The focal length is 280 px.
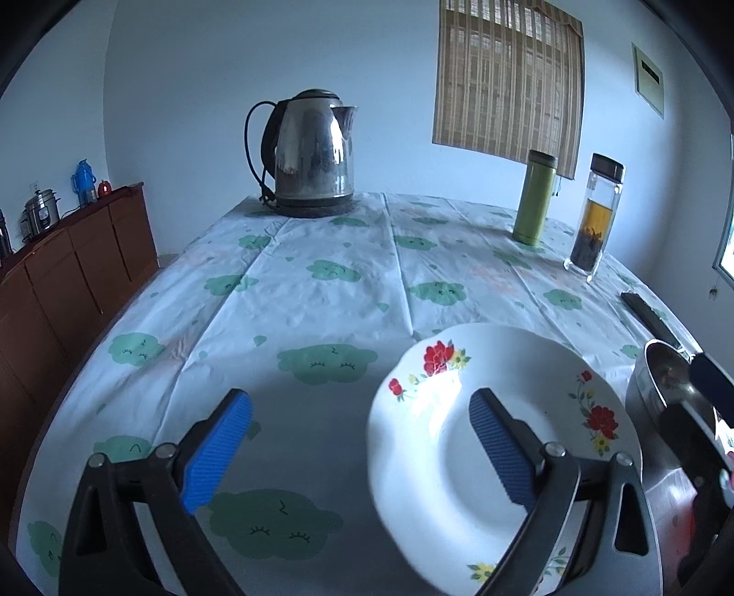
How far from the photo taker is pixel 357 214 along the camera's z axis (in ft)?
1.631

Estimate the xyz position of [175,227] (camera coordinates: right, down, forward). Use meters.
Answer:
(-1.429, -0.669, 1.770)

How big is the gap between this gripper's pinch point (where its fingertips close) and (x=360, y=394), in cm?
5.4

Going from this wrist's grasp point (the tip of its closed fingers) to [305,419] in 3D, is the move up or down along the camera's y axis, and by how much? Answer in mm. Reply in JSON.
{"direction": "down", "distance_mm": 32}

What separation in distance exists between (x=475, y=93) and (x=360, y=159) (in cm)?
90.1

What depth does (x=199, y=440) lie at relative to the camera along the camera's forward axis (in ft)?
0.236

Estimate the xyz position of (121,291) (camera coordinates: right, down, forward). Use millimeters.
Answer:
(-1705, -156, 1482)

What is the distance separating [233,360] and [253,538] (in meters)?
0.133

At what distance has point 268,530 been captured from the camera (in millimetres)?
107

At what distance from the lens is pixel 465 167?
153.9cm

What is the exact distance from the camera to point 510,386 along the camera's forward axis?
0.173 m

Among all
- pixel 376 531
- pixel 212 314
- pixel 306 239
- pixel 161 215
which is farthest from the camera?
pixel 161 215

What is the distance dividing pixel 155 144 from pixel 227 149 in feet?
2.142

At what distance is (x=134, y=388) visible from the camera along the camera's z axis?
6.44 inches

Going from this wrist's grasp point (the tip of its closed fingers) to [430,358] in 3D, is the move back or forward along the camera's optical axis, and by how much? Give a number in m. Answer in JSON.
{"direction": "forward", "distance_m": 0.029}

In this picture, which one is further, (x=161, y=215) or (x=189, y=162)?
(x=161, y=215)

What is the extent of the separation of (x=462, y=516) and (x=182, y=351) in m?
0.232

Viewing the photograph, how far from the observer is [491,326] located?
178 mm

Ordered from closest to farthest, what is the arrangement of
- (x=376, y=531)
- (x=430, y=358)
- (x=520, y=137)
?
1. (x=376, y=531)
2. (x=430, y=358)
3. (x=520, y=137)

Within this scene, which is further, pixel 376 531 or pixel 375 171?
pixel 375 171

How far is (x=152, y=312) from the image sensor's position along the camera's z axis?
241mm

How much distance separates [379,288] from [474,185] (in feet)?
5.626

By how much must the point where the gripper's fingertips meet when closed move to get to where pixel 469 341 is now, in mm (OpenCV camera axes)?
(72, -17, 42)

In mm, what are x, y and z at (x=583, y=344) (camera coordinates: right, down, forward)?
(244, 33, 231)

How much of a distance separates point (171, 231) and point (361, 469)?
7.643ft

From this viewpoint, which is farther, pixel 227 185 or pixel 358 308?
pixel 227 185

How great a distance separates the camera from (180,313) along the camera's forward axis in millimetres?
247
